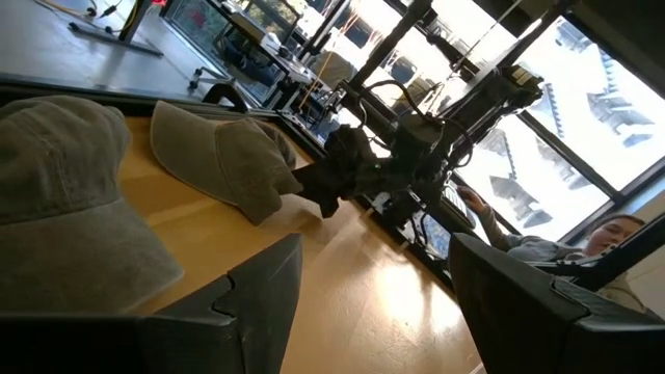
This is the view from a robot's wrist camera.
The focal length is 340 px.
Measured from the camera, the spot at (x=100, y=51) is 2.52 m away.
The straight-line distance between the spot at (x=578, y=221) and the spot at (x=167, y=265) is 3.76 m.
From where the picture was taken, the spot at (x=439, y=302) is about 0.67 m away.
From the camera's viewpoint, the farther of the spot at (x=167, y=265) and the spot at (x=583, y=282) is the spot at (x=583, y=282).
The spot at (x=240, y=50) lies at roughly 3.09 m from the camera.
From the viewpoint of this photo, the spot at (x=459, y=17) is 3.28 m away.
